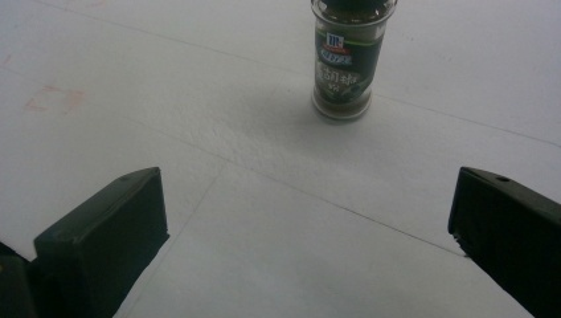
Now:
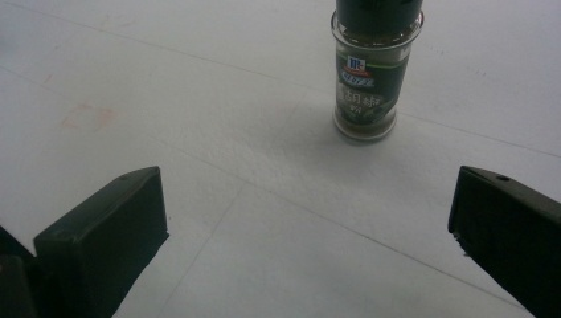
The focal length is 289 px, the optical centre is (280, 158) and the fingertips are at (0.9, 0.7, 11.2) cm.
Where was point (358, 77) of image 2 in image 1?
[337, 55]
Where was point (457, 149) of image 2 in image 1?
[426, 127]
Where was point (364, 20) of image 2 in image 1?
out of view
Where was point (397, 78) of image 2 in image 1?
[373, 57]
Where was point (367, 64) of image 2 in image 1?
[345, 41]
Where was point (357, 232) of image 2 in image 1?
[336, 204]
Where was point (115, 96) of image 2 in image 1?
[86, 77]
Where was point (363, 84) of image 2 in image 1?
[341, 61]
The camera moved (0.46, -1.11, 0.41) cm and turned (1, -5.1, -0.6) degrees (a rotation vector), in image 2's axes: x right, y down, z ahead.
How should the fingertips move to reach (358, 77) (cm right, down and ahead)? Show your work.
Same point in image 1: (337, 55)
Lens distortion: small
Corrected for the turn = (337, 55) rotated by (-1, 5.1, 0.6) degrees = (365, 59)
Disparity in y = 59 - 77 = -18 px
Pixels from centre = 59 - 158 = -99 px
Depth = (focal length · move down - pixels from centre · move ahead) / disparity = (289 · (-1.11) - (-99) · 0.41) / (-18) = (-320.79 - (-40.59)) / (-18) = -280.2 / (-18) = 15.6 cm
Right of the camera = (x - centre x) · depth / focal length = (358 - 280) · 15.6 / 289 = 4.2 cm
Down from the camera = (y - centre y) · depth / focal length = (77 - 158) · 15.6 / 289 = -4.4 cm
From the fingertips = (right, down, depth) - fingertips = (4.2, -4.4, 15.6) - (0.9, 0.7, 11.2) = (3.3, -5.1, 4.4) cm
Between the fingers? no
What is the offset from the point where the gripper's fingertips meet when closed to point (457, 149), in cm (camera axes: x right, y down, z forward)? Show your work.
Same point in image 1: (426, 127)
Lens distortion: small
Corrected for the turn = (426, 127) rotated by (-1, 5.1, 0.6) degrees = (460, 132)
Disparity in y = 132 - 149 = -17 px
Pixels from centre = 132 - 158 = -26 px
Depth = (focal length · move down - pixels from centre · move ahead) / disparity = (289 · (-1.11) - (-26) · 0.41) / (-17) = (-320.79 - (-10.66)) / (-17) = -310.13 / (-17) = 18.2 cm
Right of the camera ≈ 11.3 cm
Down from the camera ≈ -0.6 cm
From the fingertips = (right, down, depth) - fingertips = (11.3, -0.6, 18.2) - (0.9, 0.7, 11.2) = (10.4, -1.3, 7.0) cm
Between the fingers? no
